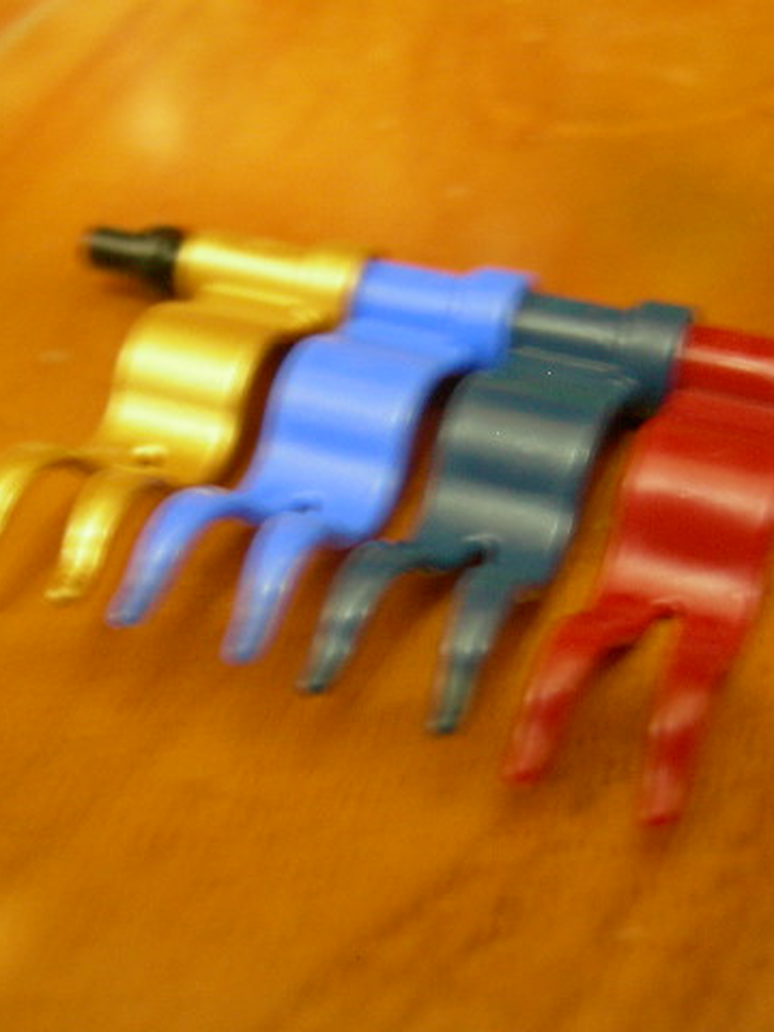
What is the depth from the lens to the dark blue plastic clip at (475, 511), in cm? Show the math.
Edge pixels: (570, 299), (321, 691)
Actual span across the line of sight ≈ 2.6 cm
Span in the image = √((570 − 321)² + (691 − 299)²) = 464 px
Focal length ≈ 1430 px
Depth = focal length × actual span / span in the image = 1430 × 2.6 / 464 = 8.0 cm
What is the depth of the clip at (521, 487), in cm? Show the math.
Edge pixels: (690, 315), (431, 724)
Actual span across the line of sight ≈ 2.7 cm
Span in the image = √((690 − 431)² + (724 − 315)²) = 484 px
Depth = focal length × actual span / span in the image = 1430 × 2.7 / 484 = 8.0 cm
